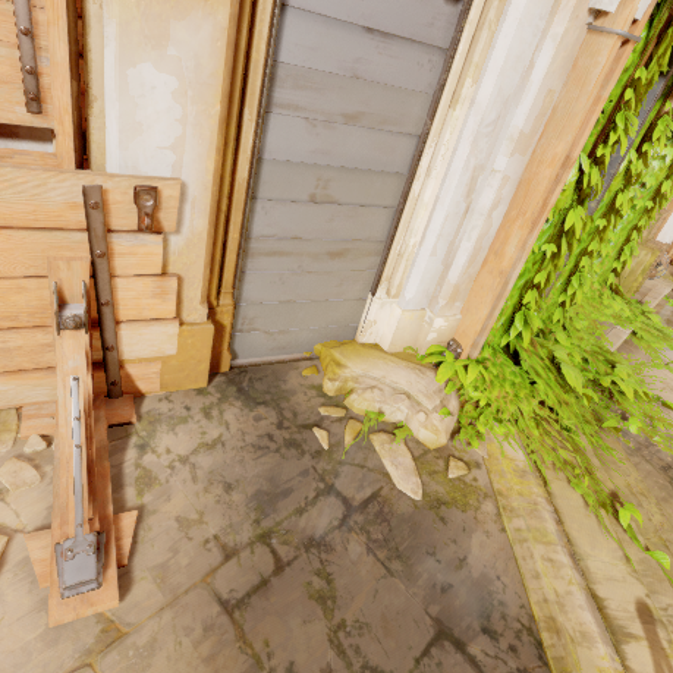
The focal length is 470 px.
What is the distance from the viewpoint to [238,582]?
2540 mm

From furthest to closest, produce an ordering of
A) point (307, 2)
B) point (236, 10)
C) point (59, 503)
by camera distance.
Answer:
point (59, 503) → point (307, 2) → point (236, 10)

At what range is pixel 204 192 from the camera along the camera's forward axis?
2.66 m

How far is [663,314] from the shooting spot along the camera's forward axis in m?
8.35

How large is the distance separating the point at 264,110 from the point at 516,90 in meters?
1.75

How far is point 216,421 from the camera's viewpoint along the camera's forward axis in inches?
131

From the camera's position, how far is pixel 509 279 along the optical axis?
3.81 m

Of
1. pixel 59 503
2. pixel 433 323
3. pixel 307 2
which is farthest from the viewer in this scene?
pixel 433 323

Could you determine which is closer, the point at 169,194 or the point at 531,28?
the point at 169,194

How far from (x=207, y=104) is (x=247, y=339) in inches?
72.7

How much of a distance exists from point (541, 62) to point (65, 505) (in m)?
3.86

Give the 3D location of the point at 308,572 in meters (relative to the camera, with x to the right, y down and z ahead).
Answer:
(-0.15, 1.28, 2.67)

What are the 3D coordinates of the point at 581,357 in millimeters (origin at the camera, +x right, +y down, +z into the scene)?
(3054, 239, 5860)

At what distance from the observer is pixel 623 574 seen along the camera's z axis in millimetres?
3106

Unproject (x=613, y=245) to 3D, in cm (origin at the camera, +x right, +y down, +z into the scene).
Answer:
(426, -141, 710)

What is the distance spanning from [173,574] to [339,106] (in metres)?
2.81

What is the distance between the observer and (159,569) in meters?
2.50

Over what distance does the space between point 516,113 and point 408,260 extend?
1311 millimetres

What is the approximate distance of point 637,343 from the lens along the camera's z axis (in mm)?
7052

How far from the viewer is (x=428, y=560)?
114 inches

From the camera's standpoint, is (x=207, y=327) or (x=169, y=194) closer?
(x=169, y=194)

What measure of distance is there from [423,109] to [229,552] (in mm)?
3002

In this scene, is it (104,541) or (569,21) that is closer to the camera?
(104,541)
